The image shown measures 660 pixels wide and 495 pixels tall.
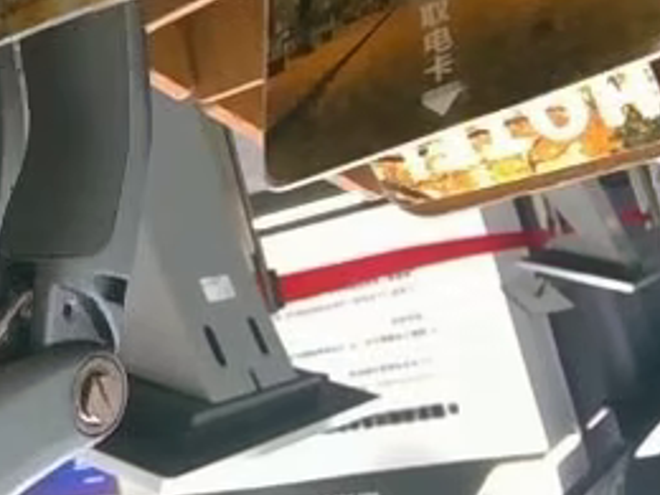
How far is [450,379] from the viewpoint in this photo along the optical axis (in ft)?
26.01

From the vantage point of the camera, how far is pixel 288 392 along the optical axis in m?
1.34

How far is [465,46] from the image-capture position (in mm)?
150

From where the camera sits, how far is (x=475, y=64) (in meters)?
0.15

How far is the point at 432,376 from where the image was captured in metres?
7.95
